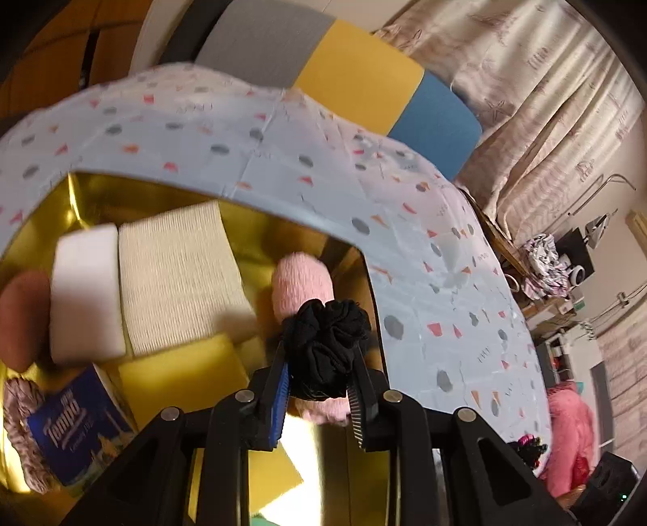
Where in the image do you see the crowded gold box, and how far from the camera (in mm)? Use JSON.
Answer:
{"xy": [258, 226], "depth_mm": 193}

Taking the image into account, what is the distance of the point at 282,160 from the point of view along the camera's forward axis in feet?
1.158

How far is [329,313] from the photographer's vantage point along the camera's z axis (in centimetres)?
11.7

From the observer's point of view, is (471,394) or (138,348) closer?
(138,348)

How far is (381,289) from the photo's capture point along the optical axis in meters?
0.287

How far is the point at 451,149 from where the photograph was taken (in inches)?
31.99

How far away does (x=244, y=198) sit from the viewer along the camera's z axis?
25.5 centimetres

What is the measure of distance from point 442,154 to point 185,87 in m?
0.933

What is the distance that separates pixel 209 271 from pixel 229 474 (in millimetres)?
137

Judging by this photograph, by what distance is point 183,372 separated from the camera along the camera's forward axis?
11.1cm

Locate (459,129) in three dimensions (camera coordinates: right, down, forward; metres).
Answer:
(0.580, -0.628, 0.755)

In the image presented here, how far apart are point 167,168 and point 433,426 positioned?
31.7cm

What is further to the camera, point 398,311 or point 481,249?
point 481,249

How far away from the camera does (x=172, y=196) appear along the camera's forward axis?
0.161 metres

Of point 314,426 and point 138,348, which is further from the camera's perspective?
point 314,426

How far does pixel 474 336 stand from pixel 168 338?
43.8 cm

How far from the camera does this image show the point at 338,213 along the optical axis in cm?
33.3

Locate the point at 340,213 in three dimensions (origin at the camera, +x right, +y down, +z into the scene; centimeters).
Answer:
(3.1, -9.7, 33.7)
